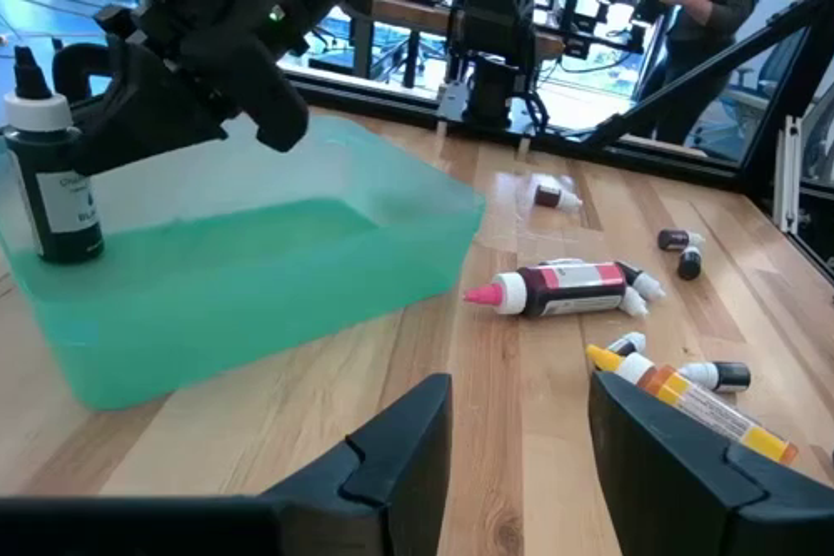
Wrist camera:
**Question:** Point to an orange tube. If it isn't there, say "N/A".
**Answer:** x=698, y=399

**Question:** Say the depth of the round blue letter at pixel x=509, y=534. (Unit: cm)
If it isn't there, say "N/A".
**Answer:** N/A

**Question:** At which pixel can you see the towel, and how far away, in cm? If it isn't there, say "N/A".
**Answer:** N/A

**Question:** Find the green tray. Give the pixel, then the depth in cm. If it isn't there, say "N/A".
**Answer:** x=272, y=311, 27.7 cm

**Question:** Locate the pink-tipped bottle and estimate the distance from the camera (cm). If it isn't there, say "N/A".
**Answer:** x=566, y=288, 37.1 cm

